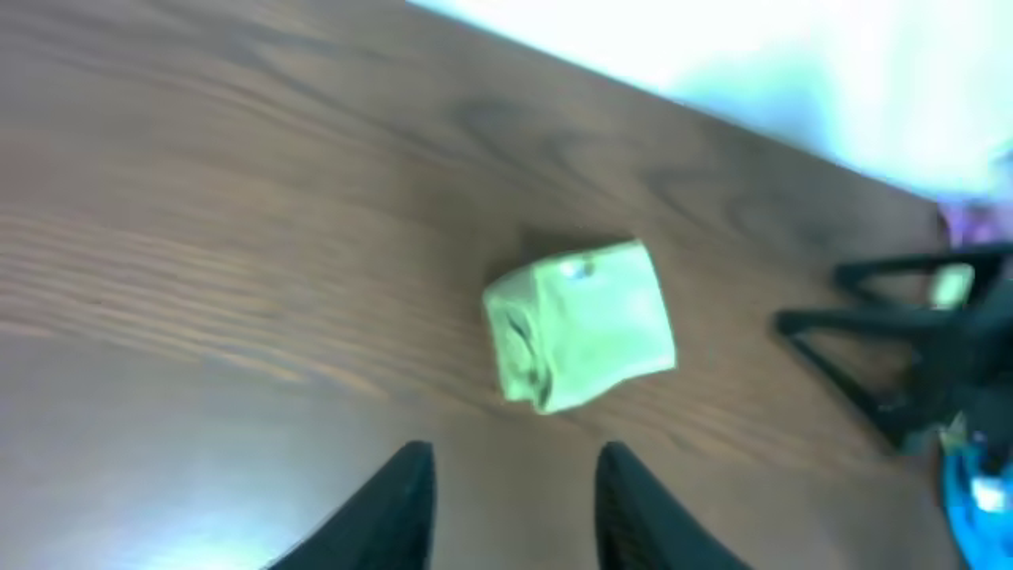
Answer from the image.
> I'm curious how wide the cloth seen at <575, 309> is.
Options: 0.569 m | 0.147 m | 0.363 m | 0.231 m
0.147 m
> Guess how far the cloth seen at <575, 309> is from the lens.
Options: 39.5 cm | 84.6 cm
39.5 cm
